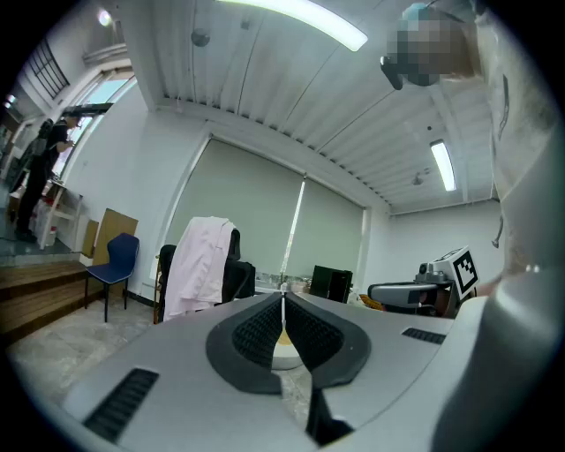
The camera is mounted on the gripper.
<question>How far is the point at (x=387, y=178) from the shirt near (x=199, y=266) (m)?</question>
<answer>Around 3.186 m, point to point.</answer>
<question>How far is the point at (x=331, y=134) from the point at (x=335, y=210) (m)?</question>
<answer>Around 1.393 m, point to point.</answer>
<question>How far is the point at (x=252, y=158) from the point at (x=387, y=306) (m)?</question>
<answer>Around 2.315 m, point to point.</answer>
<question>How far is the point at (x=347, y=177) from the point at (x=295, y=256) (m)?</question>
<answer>Around 1.859 m, point to point.</answer>
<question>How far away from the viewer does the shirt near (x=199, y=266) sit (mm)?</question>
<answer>Its depth is about 529 mm.</answer>
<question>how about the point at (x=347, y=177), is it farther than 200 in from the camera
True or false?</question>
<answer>False.</answer>
